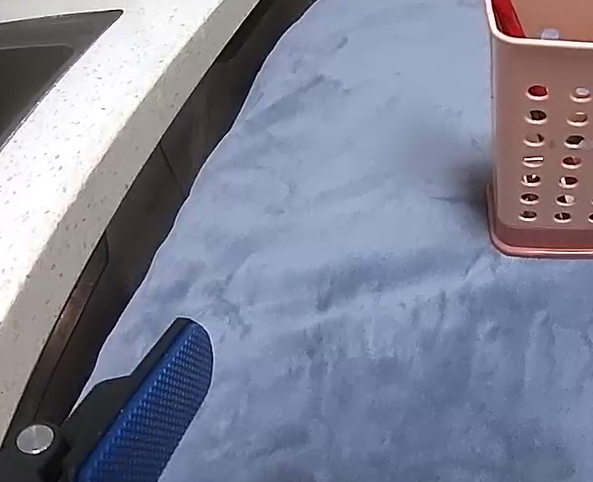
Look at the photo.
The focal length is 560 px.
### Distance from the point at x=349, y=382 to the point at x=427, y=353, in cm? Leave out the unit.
4.2

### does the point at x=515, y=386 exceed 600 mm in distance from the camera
no

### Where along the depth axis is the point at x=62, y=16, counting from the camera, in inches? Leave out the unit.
21.5

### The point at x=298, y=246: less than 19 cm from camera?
no

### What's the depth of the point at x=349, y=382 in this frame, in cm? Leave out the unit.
27.4

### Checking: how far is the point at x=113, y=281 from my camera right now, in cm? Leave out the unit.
38.2

